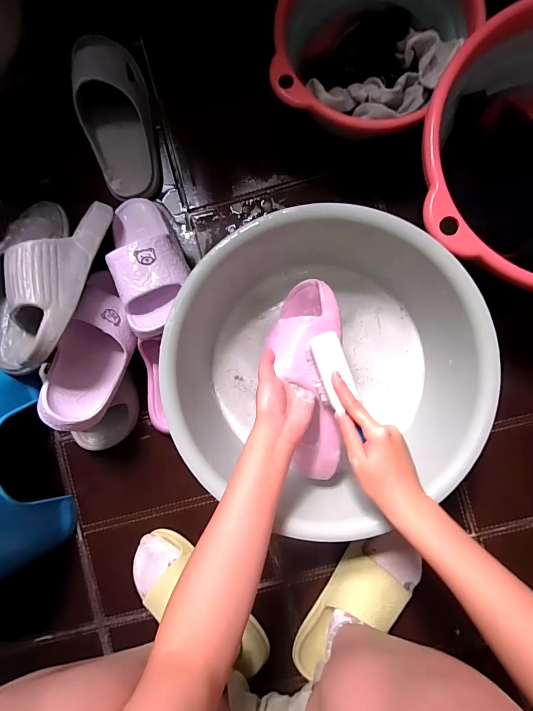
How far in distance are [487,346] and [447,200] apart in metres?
0.177

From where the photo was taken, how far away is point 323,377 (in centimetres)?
38.8

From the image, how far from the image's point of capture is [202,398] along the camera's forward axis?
515 millimetres

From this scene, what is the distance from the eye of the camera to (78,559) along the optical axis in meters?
0.567

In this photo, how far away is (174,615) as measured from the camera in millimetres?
307

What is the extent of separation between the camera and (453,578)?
31.3cm

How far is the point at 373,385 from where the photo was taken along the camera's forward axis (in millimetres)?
514

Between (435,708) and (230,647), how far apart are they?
0.172 meters

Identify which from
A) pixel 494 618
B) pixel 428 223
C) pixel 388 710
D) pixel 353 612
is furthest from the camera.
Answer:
pixel 353 612

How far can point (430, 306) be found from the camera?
49.4 cm

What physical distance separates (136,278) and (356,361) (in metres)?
0.335

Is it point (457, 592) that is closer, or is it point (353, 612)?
point (457, 592)

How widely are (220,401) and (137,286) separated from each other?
204mm

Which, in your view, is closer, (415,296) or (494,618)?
(494,618)

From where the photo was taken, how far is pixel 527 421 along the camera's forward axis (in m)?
0.559

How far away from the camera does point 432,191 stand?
0.408 m

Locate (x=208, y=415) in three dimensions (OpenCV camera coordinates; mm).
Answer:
(-87, 91, 518)

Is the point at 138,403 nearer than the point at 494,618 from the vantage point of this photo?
No

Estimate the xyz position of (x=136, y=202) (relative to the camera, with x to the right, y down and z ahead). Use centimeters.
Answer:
(-20.6, -24.3, 54.2)

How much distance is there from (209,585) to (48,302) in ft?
1.159

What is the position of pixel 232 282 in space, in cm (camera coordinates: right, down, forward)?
(-5.1, -11.1, 51.7)

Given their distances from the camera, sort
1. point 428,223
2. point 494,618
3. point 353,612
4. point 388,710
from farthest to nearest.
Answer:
point 353,612 → point 428,223 → point 494,618 → point 388,710

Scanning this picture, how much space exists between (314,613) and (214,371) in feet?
1.309
